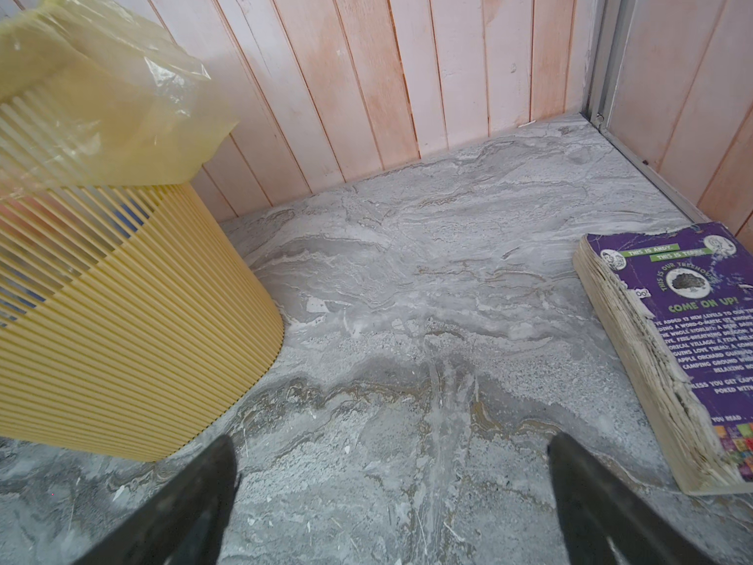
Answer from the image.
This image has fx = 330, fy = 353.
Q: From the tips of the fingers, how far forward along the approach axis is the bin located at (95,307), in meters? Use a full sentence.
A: The approach depth from the fingertips to the bin located at (95,307) is about 0.122 meters.
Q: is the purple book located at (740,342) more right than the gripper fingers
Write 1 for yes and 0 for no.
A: 1
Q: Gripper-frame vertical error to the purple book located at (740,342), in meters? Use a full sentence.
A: For the arm to point straight at the purple book located at (740,342), its up/down shift in gripper coordinates is 0.069 meters down.
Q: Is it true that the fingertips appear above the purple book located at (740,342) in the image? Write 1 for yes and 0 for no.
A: 0.
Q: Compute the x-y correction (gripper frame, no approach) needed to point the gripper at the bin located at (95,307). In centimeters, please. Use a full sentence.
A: The in-plane displacement from the gripper axis to the bin located at (95,307) amounts to 19.1 centimeters to the left and 3.4 centimeters down.
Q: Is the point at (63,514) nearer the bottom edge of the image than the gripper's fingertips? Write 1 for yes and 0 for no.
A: 1.
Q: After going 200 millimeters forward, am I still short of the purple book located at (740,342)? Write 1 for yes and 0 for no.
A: 0
